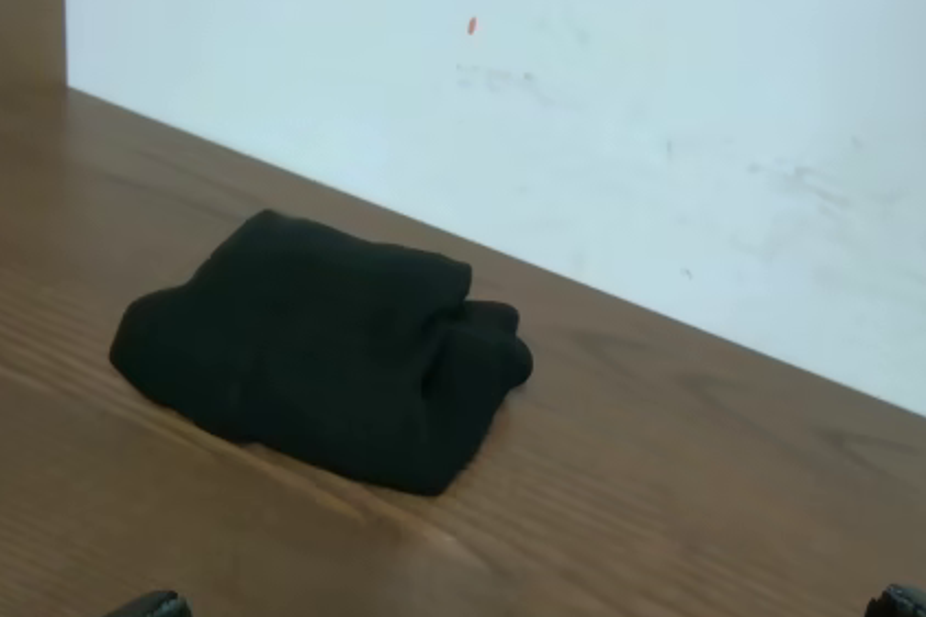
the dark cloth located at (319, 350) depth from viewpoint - 13.5 in.
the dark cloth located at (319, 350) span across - 7.2 in.
